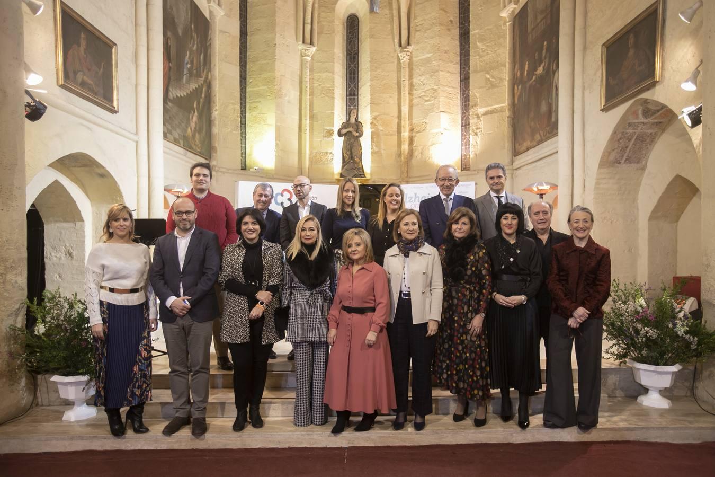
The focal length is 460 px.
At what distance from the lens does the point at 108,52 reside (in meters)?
6.90

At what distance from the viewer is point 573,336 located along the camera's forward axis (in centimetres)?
336

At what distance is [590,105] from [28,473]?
28.0ft

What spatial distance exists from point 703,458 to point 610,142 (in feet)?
17.3

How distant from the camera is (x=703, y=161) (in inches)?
160

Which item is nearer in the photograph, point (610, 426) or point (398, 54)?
point (610, 426)

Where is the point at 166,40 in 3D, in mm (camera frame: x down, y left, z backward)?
(-3724, 3604, -8648)

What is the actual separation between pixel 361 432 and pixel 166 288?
1.75 m

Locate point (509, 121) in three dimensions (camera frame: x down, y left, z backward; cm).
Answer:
(-286, -373, -1125)

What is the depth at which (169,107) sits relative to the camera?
8.91 m

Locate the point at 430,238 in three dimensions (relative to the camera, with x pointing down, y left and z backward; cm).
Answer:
(0, -64, -399)

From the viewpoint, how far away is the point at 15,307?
3.80 metres

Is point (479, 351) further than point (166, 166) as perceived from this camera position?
No

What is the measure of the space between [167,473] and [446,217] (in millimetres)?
2799

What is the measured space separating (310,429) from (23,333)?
2541mm

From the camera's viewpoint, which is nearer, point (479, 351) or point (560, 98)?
point (479, 351)

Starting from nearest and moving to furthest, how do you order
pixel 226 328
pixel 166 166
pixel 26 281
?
pixel 226 328
pixel 26 281
pixel 166 166

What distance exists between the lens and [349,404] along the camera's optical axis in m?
3.29

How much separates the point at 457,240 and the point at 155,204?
631 centimetres

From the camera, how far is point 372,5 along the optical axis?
529cm

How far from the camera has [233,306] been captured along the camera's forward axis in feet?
10.8

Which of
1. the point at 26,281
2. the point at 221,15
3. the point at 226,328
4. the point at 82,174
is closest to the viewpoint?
the point at 226,328

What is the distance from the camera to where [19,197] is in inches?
150
